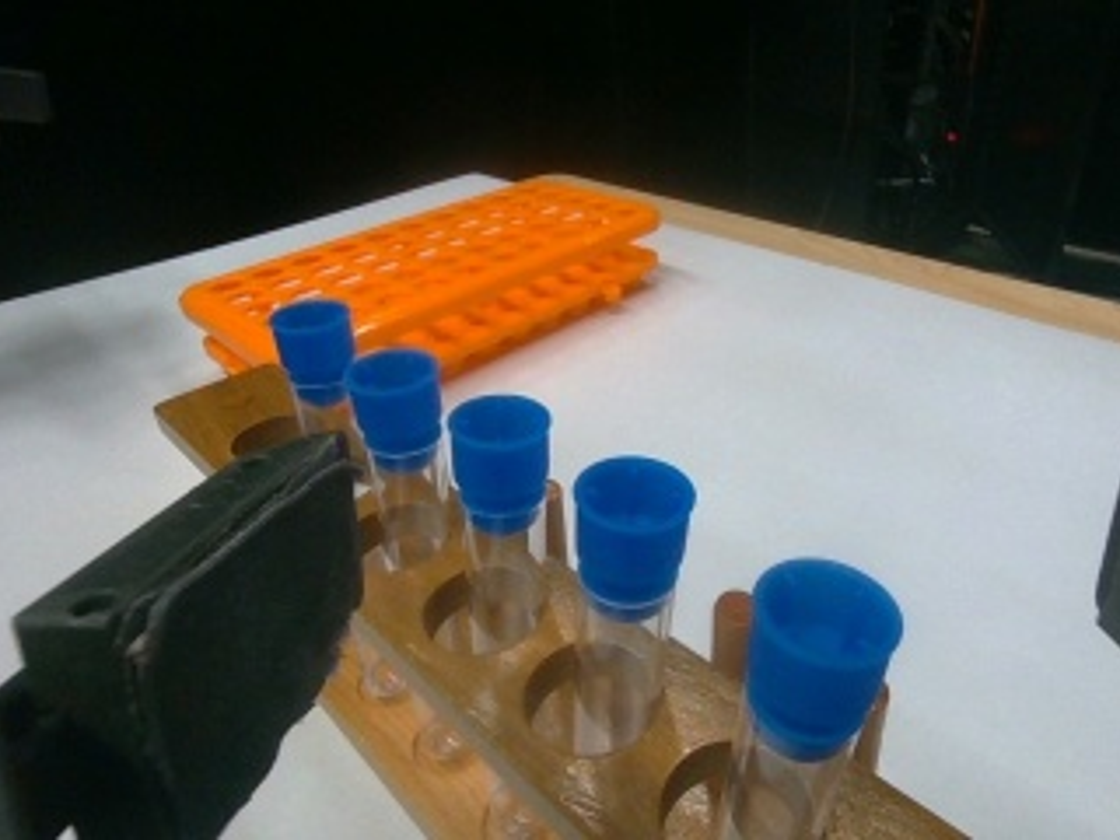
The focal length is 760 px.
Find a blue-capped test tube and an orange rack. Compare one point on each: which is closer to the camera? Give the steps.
Blue-capped test tube: at (827, 621), depth ≈ 8.9 cm
Orange rack: at (463, 278), depth ≈ 38.2 cm
Comparison: 8.9 < 38.2
Closer: blue-capped test tube
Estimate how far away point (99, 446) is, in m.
0.357
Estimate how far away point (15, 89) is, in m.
0.395
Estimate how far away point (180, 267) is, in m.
0.561
